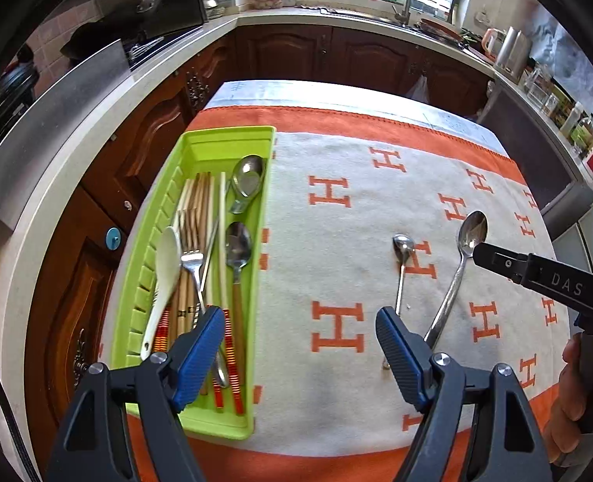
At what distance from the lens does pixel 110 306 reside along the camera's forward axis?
0.195 metres

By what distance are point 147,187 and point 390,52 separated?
938mm

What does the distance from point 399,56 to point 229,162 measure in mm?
874

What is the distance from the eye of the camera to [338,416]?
0.157 metres

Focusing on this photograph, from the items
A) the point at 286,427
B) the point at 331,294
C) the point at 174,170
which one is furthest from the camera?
the point at 174,170

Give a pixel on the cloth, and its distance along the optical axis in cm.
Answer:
(338, 257), 22.9 cm

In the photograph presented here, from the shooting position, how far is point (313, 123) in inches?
13.13

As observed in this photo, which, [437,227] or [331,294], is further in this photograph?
[437,227]

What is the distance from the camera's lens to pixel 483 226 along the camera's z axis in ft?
0.759

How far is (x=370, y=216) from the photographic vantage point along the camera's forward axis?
0.253 m

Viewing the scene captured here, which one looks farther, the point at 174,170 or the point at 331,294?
the point at 174,170

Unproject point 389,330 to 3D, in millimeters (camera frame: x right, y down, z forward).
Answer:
(42, 40, 96)

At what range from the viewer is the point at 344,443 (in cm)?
14.4

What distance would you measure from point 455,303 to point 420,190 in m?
0.150

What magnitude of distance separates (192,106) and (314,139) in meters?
0.400

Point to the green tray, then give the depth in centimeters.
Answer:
(190, 148), 26.9 centimeters

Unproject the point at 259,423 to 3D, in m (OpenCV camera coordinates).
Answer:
(-0.031, 0.150, 0.153)

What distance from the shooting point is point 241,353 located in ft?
0.589

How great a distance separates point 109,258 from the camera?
0.991 ft
